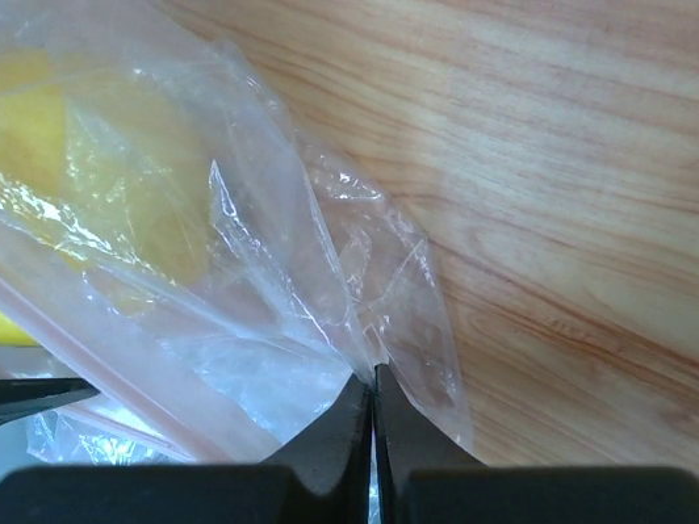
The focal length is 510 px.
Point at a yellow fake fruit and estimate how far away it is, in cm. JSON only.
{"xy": [78, 150], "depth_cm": 16.1}
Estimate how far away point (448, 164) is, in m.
0.121
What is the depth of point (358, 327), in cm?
14.4
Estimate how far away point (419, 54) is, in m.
0.115
